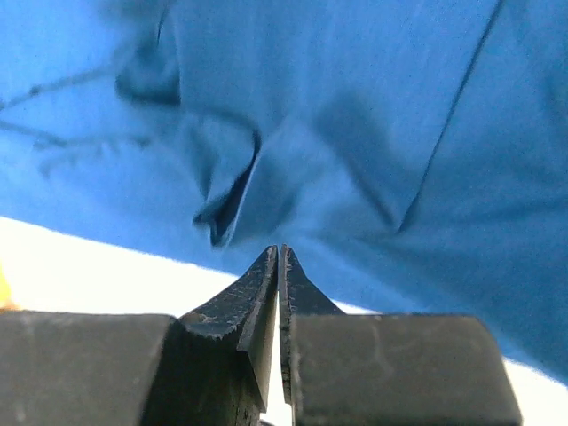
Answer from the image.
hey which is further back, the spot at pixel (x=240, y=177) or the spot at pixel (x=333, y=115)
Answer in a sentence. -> The farther one is the spot at pixel (x=240, y=177).
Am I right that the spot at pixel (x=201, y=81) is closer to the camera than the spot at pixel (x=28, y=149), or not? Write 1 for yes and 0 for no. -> 1
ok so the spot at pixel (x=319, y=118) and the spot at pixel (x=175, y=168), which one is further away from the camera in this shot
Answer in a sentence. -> That would be the spot at pixel (x=175, y=168).
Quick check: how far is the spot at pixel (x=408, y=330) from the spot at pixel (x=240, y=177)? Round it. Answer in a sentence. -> It's about 17 centimetres.
